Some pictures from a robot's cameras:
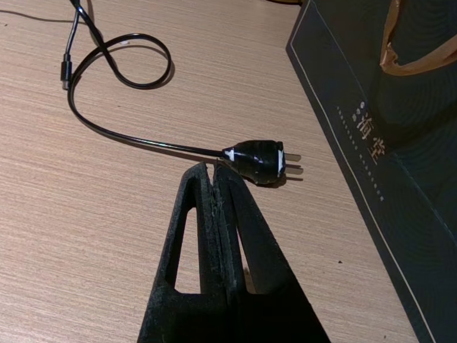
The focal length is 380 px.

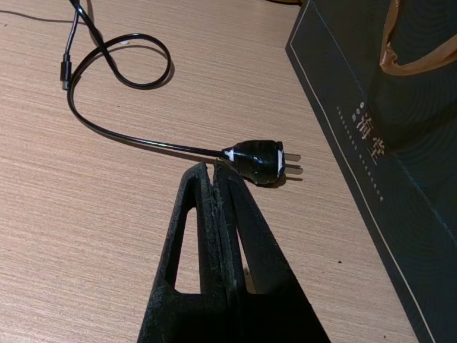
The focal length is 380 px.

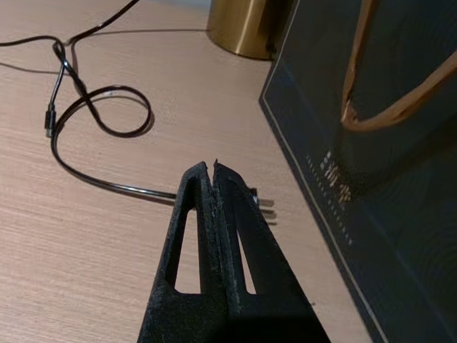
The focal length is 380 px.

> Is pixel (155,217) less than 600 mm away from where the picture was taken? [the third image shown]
Yep.
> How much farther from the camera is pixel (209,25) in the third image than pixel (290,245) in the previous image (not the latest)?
238 mm.
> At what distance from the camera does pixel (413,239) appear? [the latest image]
235 mm.
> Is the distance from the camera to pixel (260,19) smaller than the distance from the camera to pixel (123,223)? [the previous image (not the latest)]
Nope.
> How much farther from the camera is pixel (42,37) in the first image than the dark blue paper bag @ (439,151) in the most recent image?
119 mm.
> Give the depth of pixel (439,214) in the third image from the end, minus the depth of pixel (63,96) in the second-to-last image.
-70 mm.
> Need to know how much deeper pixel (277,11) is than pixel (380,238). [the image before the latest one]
155 mm.
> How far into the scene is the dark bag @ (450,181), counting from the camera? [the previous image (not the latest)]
222 mm.
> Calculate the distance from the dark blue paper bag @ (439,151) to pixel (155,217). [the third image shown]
183 mm.
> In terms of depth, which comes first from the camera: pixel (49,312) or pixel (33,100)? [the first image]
Pixel (49,312).
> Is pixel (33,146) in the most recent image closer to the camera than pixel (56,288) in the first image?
Nope.
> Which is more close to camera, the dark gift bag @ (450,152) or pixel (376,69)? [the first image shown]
The dark gift bag @ (450,152).
